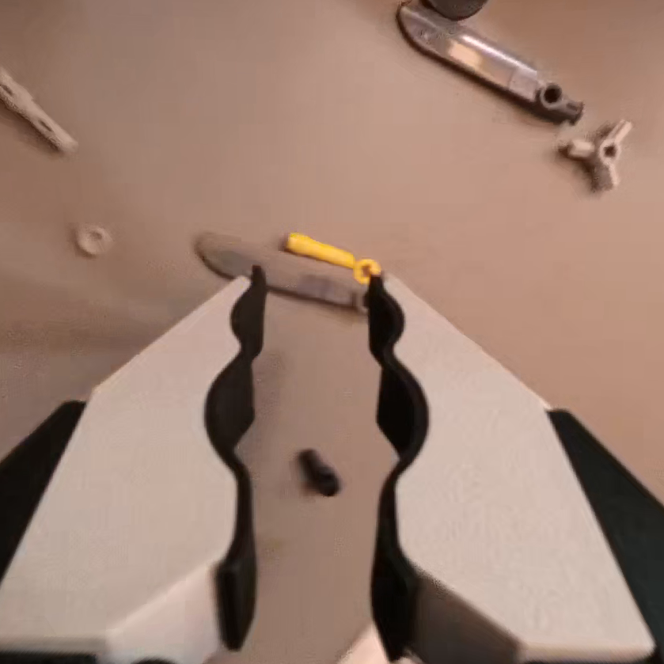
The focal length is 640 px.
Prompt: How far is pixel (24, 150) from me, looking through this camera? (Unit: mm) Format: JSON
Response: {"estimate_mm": 170}

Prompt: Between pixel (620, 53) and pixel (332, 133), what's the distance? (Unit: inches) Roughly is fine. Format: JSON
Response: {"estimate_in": 4}

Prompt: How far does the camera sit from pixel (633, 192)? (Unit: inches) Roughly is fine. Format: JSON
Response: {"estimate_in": 8}

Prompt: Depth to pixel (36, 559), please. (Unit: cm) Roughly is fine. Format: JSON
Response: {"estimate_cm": 7}

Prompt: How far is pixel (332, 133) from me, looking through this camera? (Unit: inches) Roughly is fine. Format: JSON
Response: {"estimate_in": 7}

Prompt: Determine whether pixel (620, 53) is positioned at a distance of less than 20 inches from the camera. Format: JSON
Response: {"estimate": true}

